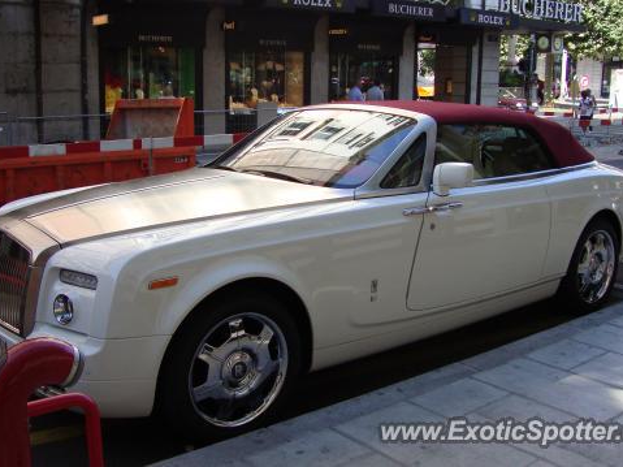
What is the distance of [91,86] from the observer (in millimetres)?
18309

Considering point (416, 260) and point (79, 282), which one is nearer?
point (79, 282)

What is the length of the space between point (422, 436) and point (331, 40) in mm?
20594

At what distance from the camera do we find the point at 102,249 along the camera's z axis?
349 cm

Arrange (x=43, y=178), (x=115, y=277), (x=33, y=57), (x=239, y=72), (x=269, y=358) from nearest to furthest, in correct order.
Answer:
(x=115, y=277) → (x=269, y=358) → (x=43, y=178) → (x=33, y=57) → (x=239, y=72)

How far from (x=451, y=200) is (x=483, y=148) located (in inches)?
28.0

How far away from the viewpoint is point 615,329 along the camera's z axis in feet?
17.6

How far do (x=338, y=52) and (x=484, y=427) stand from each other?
20621 millimetres

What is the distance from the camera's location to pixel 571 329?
531cm

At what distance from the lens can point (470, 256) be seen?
4.79m

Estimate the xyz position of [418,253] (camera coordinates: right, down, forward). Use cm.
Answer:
(60, 11, 447)

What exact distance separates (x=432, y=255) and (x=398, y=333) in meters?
0.48

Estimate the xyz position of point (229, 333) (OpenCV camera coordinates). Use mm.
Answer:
(-390, 476, 3756)

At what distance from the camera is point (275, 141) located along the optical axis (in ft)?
16.8

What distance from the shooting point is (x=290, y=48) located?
22.1 metres

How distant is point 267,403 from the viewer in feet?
13.0

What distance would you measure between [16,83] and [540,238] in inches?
557

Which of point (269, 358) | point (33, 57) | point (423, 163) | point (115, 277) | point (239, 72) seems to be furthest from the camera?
point (239, 72)

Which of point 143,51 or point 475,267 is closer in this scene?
point 475,267

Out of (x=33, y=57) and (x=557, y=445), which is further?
(x=33, y=57)

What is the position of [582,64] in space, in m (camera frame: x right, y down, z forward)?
(22.92, -14.35, 68.31)

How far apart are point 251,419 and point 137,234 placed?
3.54 ft

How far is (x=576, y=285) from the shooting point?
5847 millimetres
